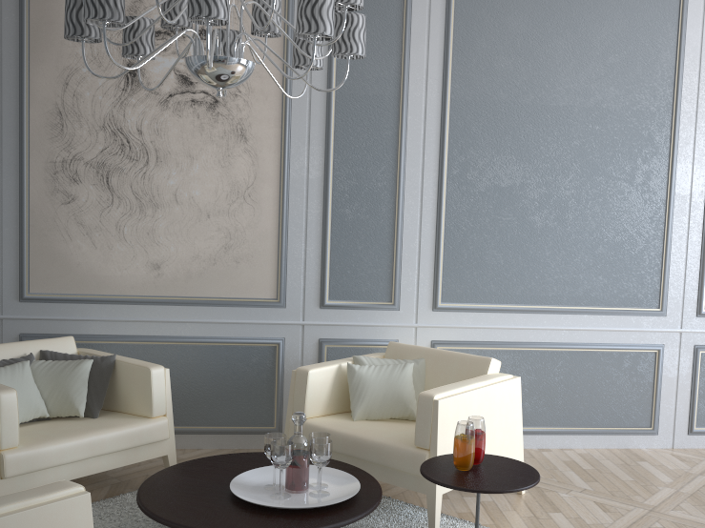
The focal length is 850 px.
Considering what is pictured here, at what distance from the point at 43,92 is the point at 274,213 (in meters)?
1.24

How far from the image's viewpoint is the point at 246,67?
2.84 meters

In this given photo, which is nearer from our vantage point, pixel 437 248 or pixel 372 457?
pixel 372 457

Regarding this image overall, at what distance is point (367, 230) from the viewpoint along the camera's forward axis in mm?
4348

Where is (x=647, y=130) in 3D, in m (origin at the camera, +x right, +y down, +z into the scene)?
(1.57, -0.71, 4.44)

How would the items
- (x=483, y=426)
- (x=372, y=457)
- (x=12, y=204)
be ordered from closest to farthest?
(x=483, y=426) < (x=372, y=457) < (x=12, y=204)

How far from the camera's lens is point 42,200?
4.20 metres

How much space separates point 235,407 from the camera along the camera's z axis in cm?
436

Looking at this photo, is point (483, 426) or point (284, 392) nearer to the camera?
point (483, 426)

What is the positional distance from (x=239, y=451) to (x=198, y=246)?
1.07 m

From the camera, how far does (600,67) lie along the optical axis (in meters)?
4.39

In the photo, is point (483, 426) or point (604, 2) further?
point (604, 2)

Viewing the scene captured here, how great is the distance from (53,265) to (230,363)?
0.99 meters

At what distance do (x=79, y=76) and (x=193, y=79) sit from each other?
54cm

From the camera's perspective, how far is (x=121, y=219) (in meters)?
4.24

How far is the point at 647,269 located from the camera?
177 inches

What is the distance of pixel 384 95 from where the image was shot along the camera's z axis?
430 centimetres

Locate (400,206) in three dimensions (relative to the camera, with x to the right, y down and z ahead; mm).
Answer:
(245, -296, 4338)

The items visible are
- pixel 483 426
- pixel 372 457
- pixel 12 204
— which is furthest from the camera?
pixel 12 204

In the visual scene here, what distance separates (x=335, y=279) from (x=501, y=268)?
876mm

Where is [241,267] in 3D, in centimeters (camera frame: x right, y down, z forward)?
(-56, 2, 431)

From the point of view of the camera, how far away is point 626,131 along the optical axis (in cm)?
443

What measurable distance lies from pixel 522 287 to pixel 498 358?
0.40m
